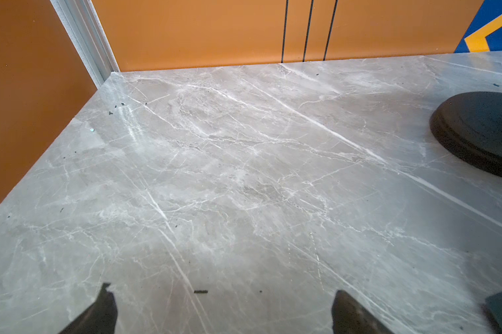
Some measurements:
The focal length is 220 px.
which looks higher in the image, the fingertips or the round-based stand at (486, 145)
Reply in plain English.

The round-based stand at (486, 145) is higher in the image.

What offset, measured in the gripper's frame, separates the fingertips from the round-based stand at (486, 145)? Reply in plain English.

About 9 in to the right, 1 in up and 5 in forward.

